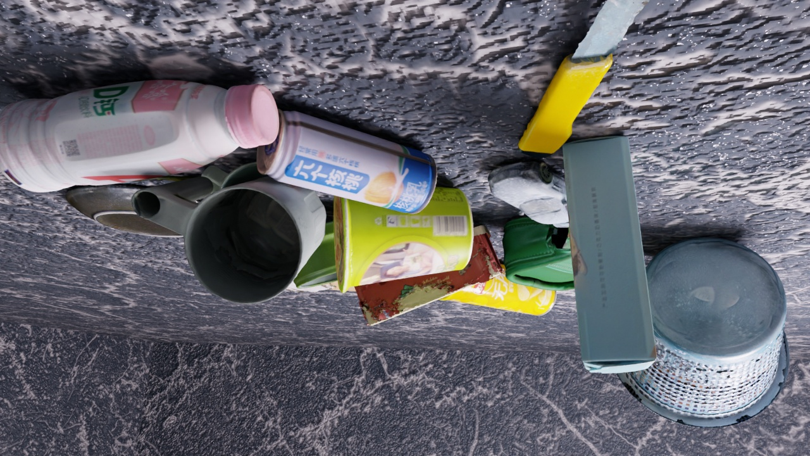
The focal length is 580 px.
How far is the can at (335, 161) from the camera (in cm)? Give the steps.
Edge pixels: (258, 146), (430, 200)
Physical span ≈ 14.1 cm
Span in the image = sqrt((430 - 258)^2 + (200 - 146)^2) = 180 px
Depth = focal length * physical span / span in the image = 580 * 14.1 / 180 = 45.4 cm
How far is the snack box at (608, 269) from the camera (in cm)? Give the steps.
Edge pixels: (593, 139), (620, 372)
Physical span ≈ 18.3 cm
Span in the image = sqrt((620 - 593)^2 + (372 - 139)^2) = 235 px
Depth = focal length * physical span / span in the image = 580 * 18.3 / 235 = 45.2 cm
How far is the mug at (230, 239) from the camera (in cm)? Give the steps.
Edge pixels: (139, 213), (319, 198)
Physical span ≈ 13.9 cm
Span in the image = sqrt((319 - 139)^2 + (213 - 198)^2) = 181 px
Depth = focal length * physical span / span in the image = 580 * 13.9 / 181 = 44.5 cm
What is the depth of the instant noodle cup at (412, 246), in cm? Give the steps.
Edge pixels: (334, 239), (473, 239)
Physical span ≈ 13.3 cm
Span in the image = 473 - 334 = 139 px
Depth = focal length * physical span / span in the image = 580 * 13.3 / 139 = 55.5 cm
